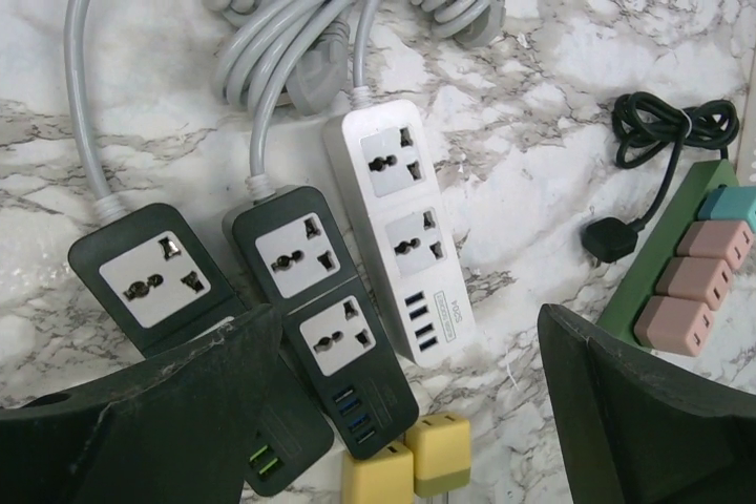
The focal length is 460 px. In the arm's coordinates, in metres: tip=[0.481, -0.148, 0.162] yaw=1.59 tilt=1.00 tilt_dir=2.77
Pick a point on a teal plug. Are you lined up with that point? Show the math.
Teal plug: pixel (734, 204)
Going straight down, the gripper lands at: (319, 296)
Gap right in the image ≈ 0.362 m
Gap up in the image ≈ 0.069 m
Image right, in the arm's axes = (cos(yaw), sin(yaw)) = (cos(1.59), sin(1.59)) = (-0.019, 1.000)
Image up, in the arm's axes = (-sin(yaw), cos(yaw)) = (-1.000, -0.019)
Move = gap right × image right + gap up × image up = 0.362 × (-0.019, 1.000) + 0.069 × (-1.000, -0.019) = (-0.076, 0.361) m
New position = tip + move = (0.481, -0.148) + (-0.076, 0.361) = (0.405, 0.213) m
Length of the move = √((-0.076)² + 0.361²) = 0.369 m
Lined up (within 0.02 m)? 0.369 ≥ 0.02, so no
